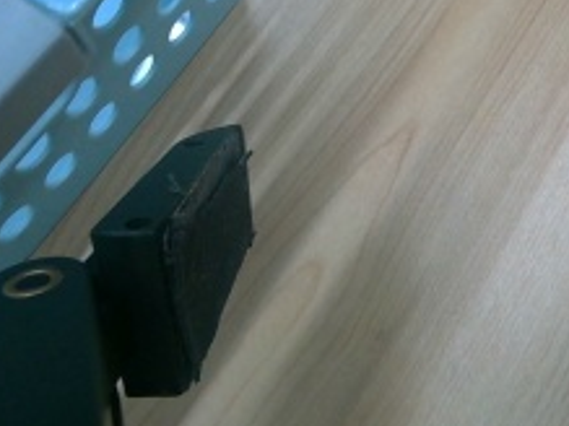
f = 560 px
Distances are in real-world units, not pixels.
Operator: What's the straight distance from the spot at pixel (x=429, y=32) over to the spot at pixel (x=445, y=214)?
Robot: about 2.3 inches
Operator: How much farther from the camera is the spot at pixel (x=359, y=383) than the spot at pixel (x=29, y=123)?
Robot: about 2.4 inches
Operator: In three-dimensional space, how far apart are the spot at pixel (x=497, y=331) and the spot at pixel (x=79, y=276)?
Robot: about 4.6 inches
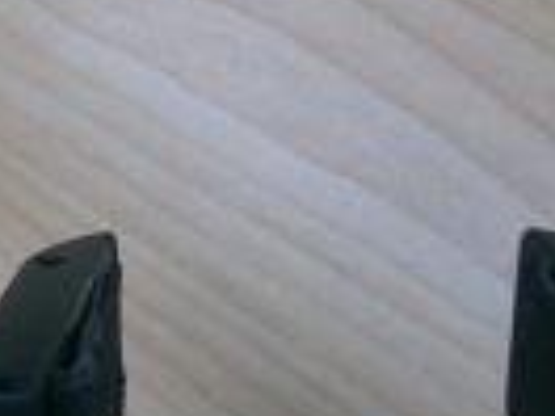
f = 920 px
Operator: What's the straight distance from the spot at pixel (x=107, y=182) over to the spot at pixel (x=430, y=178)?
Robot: about 2.2 inches
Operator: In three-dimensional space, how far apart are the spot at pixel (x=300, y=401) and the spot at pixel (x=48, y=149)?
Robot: about 2.6 inches
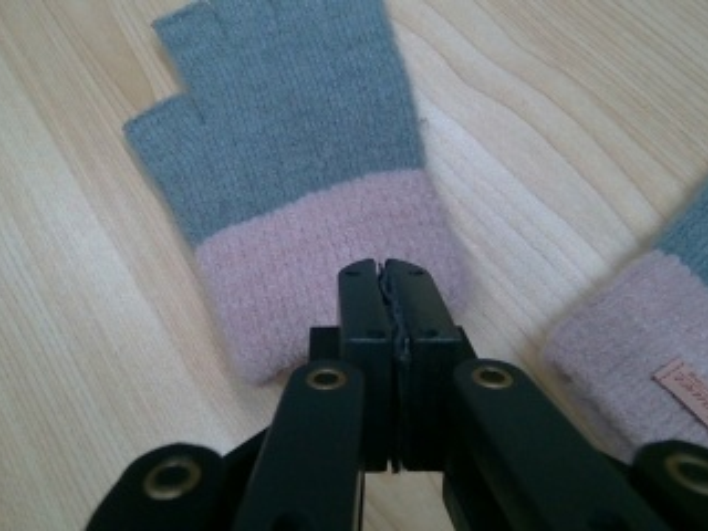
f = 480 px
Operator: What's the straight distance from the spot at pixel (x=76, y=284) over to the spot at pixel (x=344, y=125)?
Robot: about 4.4 inches
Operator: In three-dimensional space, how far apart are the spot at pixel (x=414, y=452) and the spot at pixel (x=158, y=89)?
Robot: about 6.9 inches
